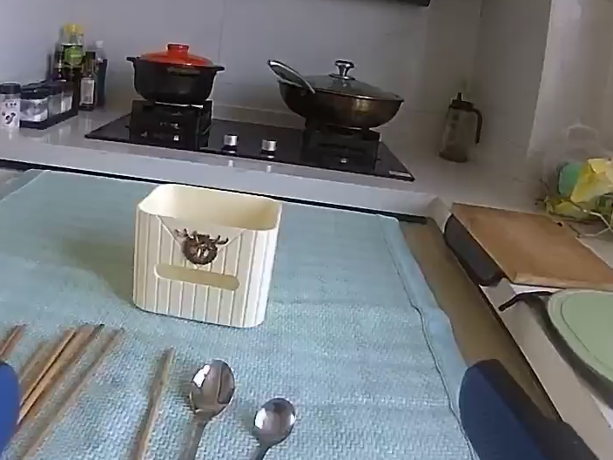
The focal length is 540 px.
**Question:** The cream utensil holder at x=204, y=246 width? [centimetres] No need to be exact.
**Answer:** 16 centimetres

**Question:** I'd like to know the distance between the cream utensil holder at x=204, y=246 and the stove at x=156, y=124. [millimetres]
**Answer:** 776 millimetres

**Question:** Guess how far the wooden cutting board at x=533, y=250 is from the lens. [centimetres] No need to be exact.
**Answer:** 74 centimetres

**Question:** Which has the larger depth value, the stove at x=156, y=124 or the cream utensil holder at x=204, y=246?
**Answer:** the stove

